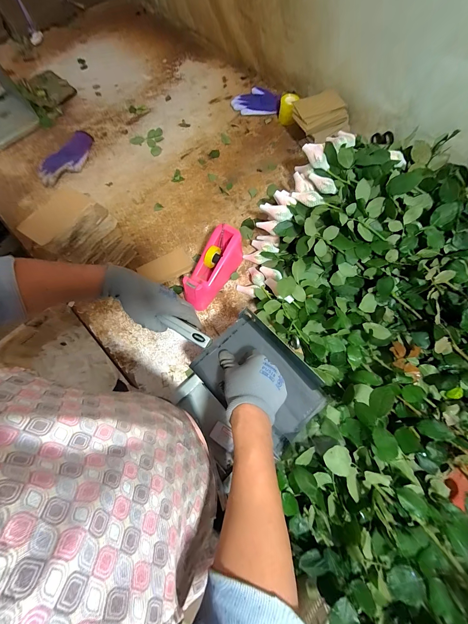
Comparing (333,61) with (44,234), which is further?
(333,61)

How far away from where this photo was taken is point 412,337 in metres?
0.519

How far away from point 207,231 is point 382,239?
44.2 centimetres

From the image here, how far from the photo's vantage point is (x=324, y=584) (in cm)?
41.5

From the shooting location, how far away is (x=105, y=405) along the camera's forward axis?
0.935 feet

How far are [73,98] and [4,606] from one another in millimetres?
1210

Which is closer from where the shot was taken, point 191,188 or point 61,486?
point 61,486

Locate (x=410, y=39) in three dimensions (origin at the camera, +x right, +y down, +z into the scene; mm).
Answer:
(424, -654, 592)

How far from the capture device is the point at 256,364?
14.72 inches

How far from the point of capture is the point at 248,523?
0.255m

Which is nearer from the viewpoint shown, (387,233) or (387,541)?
(387,541)

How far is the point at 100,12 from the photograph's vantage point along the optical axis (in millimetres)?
973

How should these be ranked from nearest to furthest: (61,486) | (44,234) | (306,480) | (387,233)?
(61,486), (306,480), (44,234), (387,233)

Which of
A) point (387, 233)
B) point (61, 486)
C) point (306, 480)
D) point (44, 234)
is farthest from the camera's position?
point (387, 233)

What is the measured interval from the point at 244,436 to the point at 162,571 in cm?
14.3

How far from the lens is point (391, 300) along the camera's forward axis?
21.85 inches

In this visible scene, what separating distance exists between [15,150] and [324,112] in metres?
0.971

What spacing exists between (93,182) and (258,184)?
1.650ft

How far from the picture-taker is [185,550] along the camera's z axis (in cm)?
27.9

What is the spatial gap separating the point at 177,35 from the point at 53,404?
4.497 ft

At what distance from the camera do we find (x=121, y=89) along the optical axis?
0.872 metres

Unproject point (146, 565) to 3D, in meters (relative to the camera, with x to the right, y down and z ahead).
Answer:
(-0.067, 0.193, 0.189)

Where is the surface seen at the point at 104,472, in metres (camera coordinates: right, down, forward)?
(-0.111, 0.137, 0.211)
